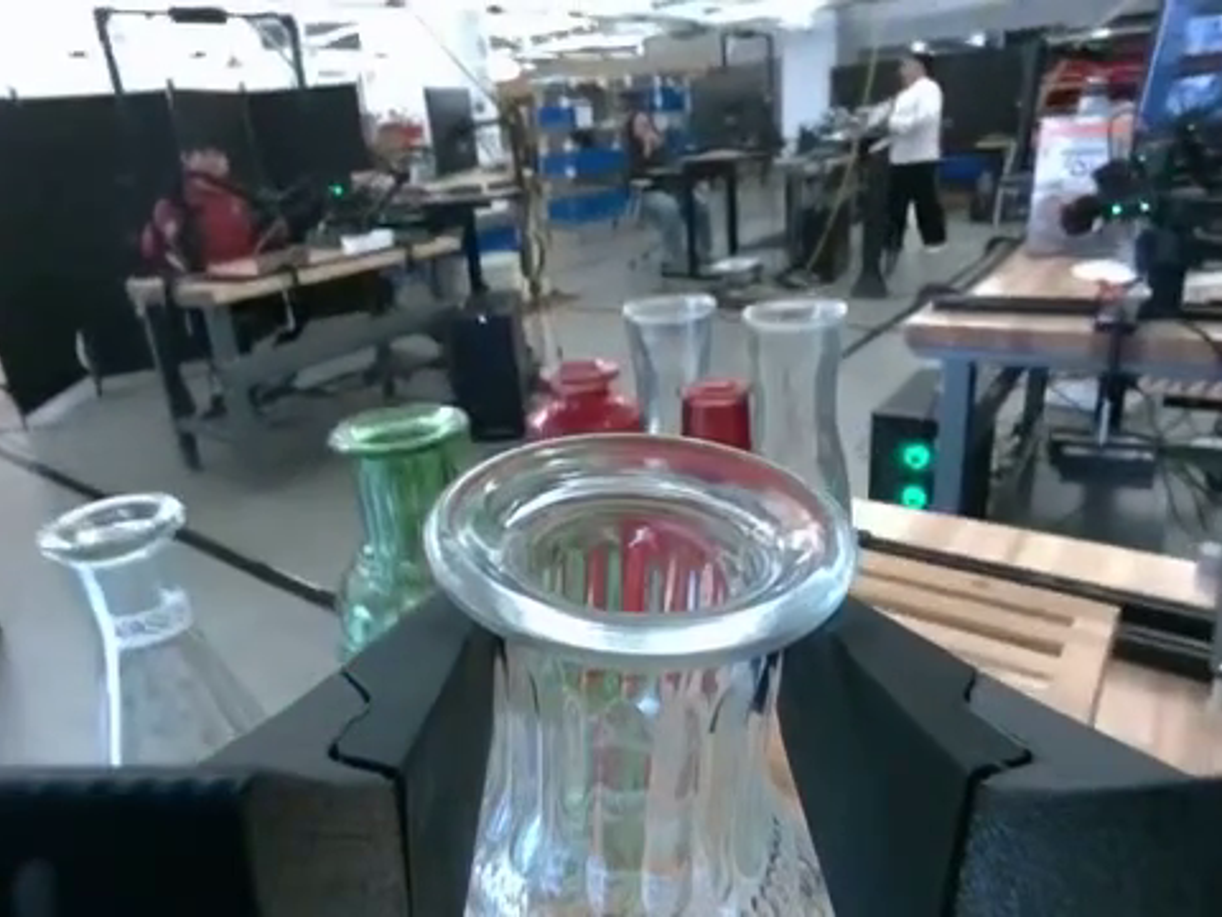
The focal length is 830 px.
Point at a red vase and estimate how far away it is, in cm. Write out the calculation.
Pixel: (719, 396)
Edges: (683, 413), (747, 413)
Apparent span = 747 − 683 = 64 px
Actual span ≈ 2.5 cm
Distance from the camera = focal length × actual span / apparent span = 830 × 2.5 / 64 = 32.4 cm
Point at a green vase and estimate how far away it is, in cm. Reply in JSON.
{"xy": [406, 444], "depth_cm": 28.8}
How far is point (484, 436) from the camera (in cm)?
391.6
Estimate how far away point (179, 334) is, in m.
3.58
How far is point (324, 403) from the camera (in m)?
4.62
